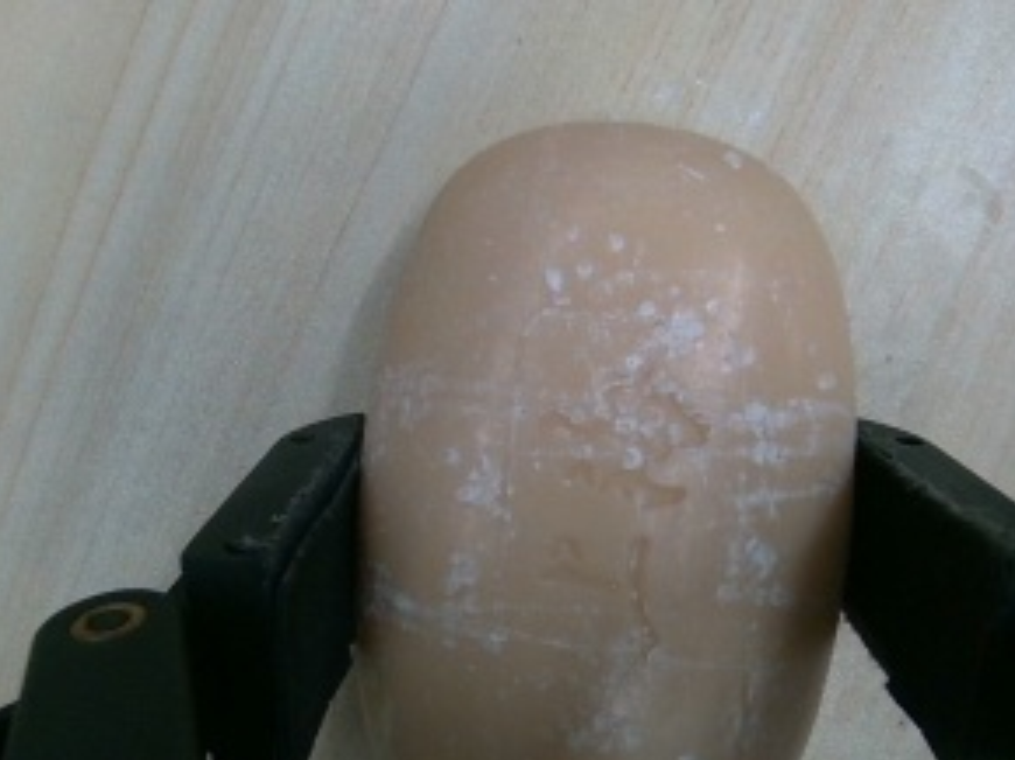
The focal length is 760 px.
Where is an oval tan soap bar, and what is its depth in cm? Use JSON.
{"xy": [607, 453], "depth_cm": 7.1}
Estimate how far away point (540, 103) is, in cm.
10.7
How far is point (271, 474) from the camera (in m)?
0.078
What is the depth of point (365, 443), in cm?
8.3
